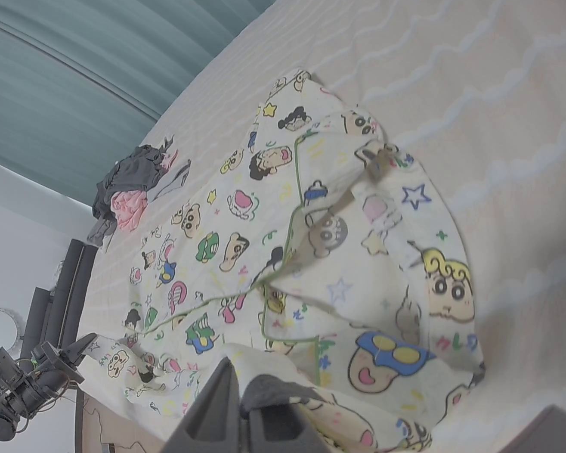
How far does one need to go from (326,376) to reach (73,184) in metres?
2.772

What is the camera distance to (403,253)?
15.2 centimetres

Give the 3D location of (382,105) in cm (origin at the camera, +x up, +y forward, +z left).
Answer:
(13.2, 22.8, -11.4)

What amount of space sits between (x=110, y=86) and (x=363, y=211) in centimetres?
183.5

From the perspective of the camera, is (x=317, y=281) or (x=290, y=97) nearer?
(x=317, y=281)

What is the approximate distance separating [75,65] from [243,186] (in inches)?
69.81

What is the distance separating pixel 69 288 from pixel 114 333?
2133 mm

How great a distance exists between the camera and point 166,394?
8.65 inches

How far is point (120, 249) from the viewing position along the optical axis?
0.628 meters

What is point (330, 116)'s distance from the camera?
0.778 feet

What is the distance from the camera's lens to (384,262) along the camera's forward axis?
166mm

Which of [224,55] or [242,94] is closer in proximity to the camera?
[242,94]

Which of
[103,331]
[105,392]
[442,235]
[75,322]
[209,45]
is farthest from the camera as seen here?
[75,322]

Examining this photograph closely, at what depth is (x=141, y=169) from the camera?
1.983 ft

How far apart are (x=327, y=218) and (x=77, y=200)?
2943 millimetres

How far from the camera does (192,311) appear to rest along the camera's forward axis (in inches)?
10.63

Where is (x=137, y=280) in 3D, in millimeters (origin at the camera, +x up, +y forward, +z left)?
(-120, 417, 319)

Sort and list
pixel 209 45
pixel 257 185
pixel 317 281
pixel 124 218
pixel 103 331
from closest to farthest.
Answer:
1. pixel 317 281
2. pixel 257 185
3. pixel 103 331
4. pixel 124 218
5. pixel 209 45

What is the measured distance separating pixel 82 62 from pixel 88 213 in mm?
1750

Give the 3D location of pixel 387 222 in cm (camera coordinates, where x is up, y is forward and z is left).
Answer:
(0.3, 16.1, -7.7)

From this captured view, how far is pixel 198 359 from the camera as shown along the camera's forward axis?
0.229 metres

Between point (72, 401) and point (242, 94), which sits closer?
point (242, 94)

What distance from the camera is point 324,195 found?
0.184m
